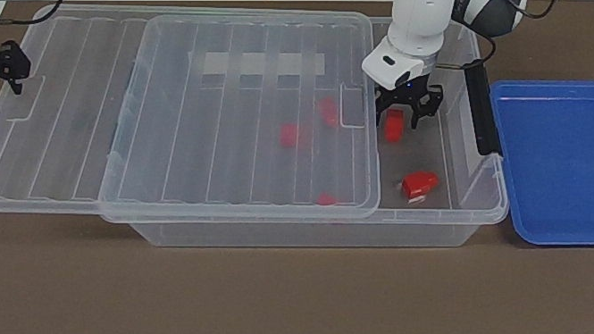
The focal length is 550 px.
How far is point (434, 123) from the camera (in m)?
1.06
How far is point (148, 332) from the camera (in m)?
0.83
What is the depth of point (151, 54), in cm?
91.9
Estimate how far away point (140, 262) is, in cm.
88.7
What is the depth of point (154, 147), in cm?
80.8
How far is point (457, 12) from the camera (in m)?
0.84
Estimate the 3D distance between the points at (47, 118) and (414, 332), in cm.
64.6
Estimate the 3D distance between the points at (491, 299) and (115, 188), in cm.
59.2
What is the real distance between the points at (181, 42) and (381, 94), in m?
0.35
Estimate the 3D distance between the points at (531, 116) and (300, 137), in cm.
49.5
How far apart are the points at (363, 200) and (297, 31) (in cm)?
33.9
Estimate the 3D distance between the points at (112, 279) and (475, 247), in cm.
59.2
